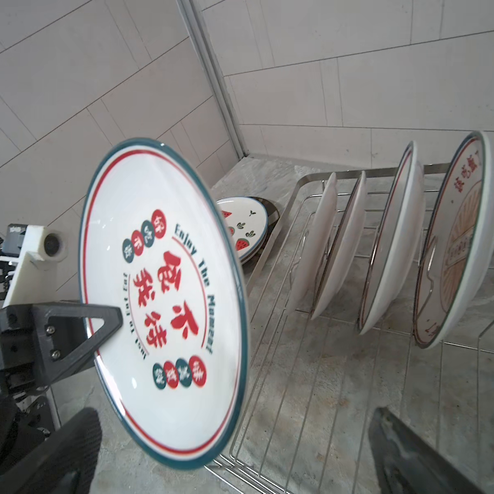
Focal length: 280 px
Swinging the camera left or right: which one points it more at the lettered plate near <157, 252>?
left
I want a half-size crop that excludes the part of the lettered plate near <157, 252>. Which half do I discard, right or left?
left
